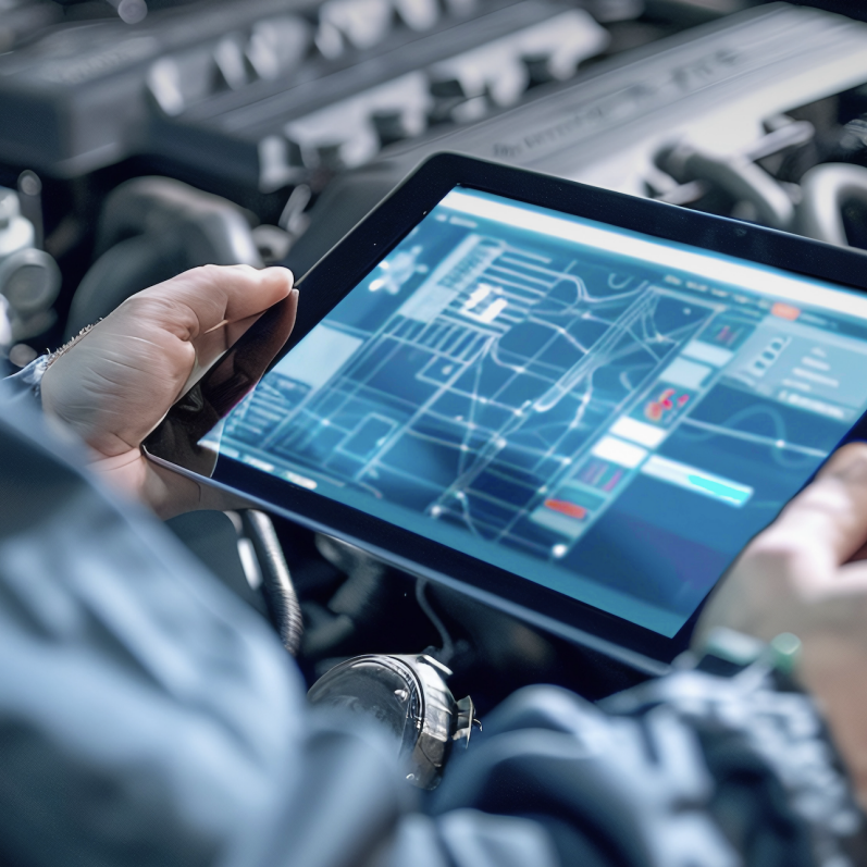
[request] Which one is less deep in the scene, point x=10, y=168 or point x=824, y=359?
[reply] Point x=824, y=359
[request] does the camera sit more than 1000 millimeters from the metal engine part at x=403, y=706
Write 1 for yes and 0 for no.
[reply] 0
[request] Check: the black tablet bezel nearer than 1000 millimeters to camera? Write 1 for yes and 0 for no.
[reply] 1
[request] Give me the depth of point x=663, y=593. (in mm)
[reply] Roughly 561 millimeters
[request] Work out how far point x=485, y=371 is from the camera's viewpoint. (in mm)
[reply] Roughly 635 millimeters
